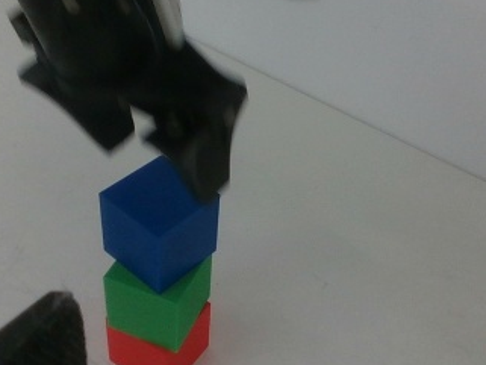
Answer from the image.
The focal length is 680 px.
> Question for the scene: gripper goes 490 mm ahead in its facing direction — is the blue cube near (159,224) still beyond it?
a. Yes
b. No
b.
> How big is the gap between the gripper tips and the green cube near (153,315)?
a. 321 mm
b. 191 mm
a.
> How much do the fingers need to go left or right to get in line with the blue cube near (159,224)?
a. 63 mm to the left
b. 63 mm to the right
a.
